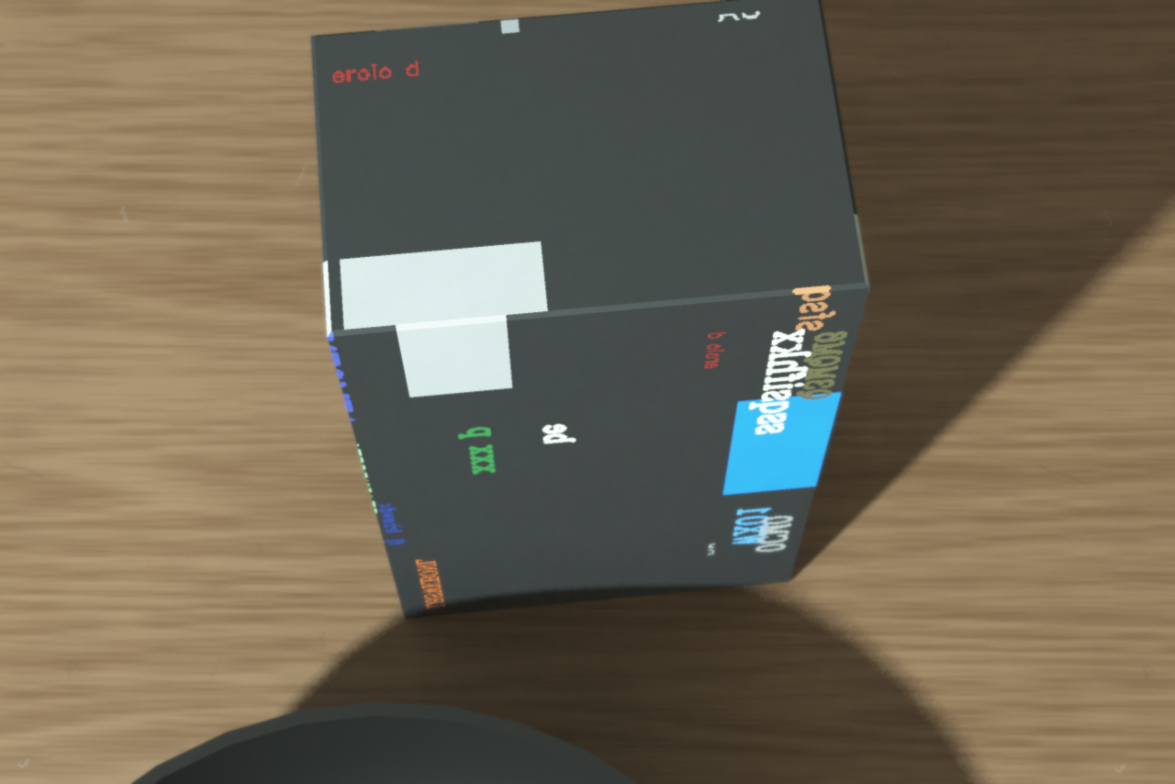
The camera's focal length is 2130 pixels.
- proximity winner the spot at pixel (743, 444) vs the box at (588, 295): The box at (588, 295).
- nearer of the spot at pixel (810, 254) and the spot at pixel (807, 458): The spot at pixel (810, 254).
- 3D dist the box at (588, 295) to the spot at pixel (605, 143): 0.030 m.
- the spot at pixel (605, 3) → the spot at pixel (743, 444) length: 0.197 m.
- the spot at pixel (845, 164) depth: 0.380 m.
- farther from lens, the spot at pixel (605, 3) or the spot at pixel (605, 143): The spot at pixel (605, 3).
